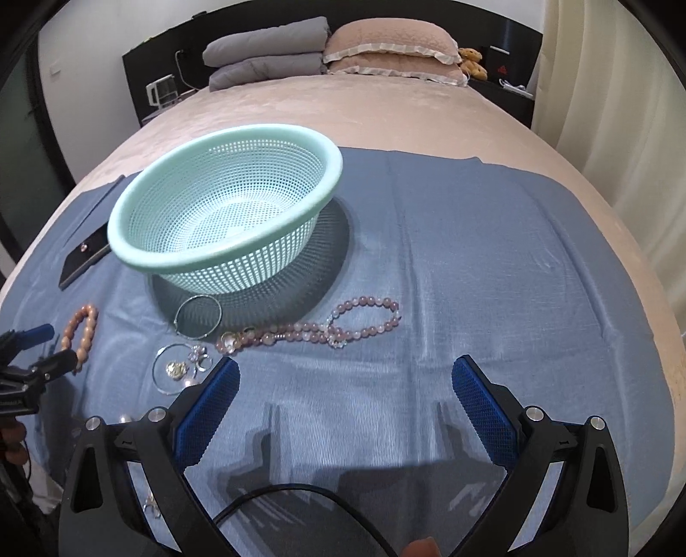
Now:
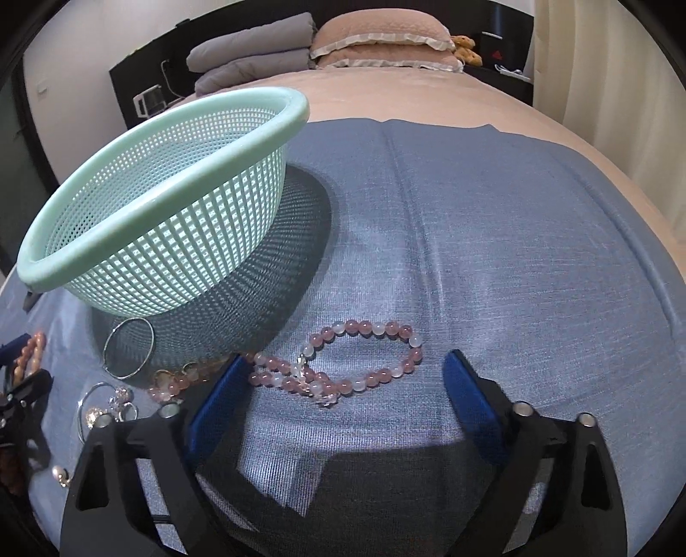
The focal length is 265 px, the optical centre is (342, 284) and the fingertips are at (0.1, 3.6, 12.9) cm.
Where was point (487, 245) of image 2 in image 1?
[454, 256]
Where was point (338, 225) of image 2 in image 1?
[354, 238]
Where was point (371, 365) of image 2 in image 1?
[371, 323]
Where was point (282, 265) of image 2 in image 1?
[317, 263]
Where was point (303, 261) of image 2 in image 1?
[331, 262]
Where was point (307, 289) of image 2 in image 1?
[335, 280]
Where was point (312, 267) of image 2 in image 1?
[337, 265]
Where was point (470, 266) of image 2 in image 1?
[440, 269]
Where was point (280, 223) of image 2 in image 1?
[314, 235]
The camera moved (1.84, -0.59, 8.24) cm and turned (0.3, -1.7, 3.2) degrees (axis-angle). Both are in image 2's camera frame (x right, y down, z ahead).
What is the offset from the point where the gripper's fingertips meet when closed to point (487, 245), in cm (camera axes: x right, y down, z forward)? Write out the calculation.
Same point in image 1: (454, 256)
Lens distortion: too large to triangulate
Depth by eye ≈ 14.7 cm
Right of the camera ≈ 9.1 cm
Down from the camera ≈ -2.5 cm
From the fingertips = (right, down, depth) − fingertips = (9.1, -2.5, 14.7) − (0.1, 3.6, 12.9) = (9.0, -6.1, 1.8) cm
Is that point where the fingertips would close? no
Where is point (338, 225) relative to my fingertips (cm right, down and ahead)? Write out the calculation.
Same point in image 1: (354, 238)
Lens distortion: small
Without the rotation = (354, 238) rotated by (-0.3, 1.7, -3.2) degrees = (359, 239)
Parallax in x = 359 − 338 = 21 px
Pixels from centre = 359 − 342 = 17 px
Depth = (focal length × move right − pixels from centre × move ahead) ÷ parallax = (265 × 1.84 − 17 × 8.24) ÷ 21 = (487.6 − 140.08) ÷ 21 = 347.52 ÷ 21 = 16.5 cm
Right of the camera = (x − centre x) × depth ÷ focal length = (338 − 342) × 16.5 ÷ 265 = -0.2 cm
Down from the camera = (y − centre y) × depth ÷ focal length = (225 − 284) × 16.5 ÷ 265 = -3.7 cm
From the fingertips = (right, down, depth) − fingertips = (-0.2, -3.7, 16.5) − (0.1, 3.6, 12.9) = (-0.3, -7.3, 3.6) cm
Is that point where the fingertips would close? no
